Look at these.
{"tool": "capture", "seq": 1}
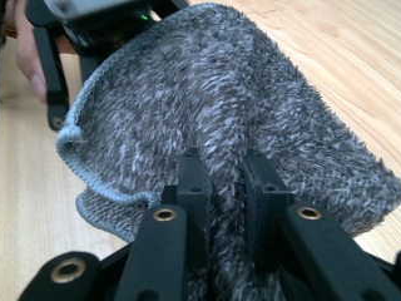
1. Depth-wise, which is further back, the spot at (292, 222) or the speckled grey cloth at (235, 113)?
the speckled grey cloth at (235, 113)
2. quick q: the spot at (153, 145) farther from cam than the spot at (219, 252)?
yes
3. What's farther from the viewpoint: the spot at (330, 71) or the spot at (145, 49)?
the spot at (330, 71)
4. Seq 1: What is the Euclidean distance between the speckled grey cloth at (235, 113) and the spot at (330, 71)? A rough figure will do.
~11 in
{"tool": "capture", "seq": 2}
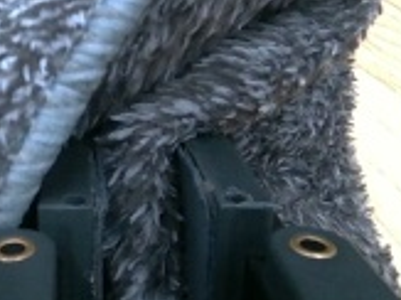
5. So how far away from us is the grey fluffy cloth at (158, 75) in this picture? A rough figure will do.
~3 in
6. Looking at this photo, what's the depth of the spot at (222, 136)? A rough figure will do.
~4 in
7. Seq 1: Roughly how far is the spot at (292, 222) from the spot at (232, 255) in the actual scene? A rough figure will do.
~1 in
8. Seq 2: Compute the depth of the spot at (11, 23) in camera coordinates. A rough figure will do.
~3 in
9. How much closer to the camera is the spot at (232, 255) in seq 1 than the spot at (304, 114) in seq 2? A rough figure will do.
1 in
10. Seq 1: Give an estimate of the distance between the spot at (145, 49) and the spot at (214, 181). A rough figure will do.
~3 in
